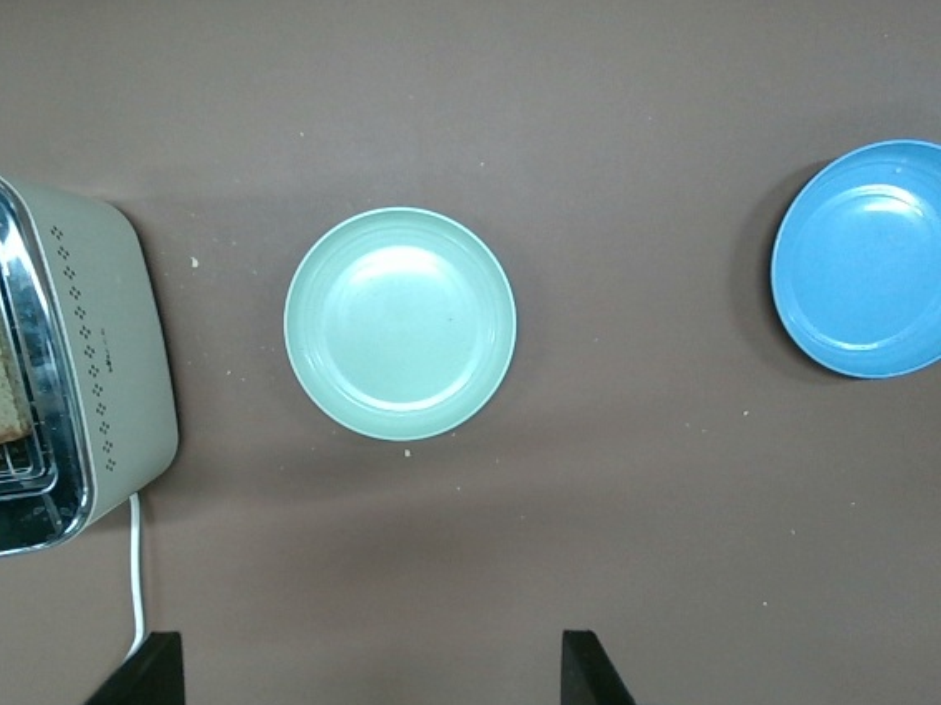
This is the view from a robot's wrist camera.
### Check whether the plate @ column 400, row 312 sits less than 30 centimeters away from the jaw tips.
No.

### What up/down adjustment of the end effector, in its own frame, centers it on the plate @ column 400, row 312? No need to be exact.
Move the gripper 10 centimeters up.

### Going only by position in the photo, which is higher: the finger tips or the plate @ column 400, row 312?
In the photo, the plate @ column 400, row 312 appears higher than the finger tips.

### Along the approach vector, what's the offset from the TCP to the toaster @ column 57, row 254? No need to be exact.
The toaster @ column 57, row 254: 26 centimeters.

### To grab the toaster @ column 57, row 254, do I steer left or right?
It's left for the toaster @ column 57, row 254.

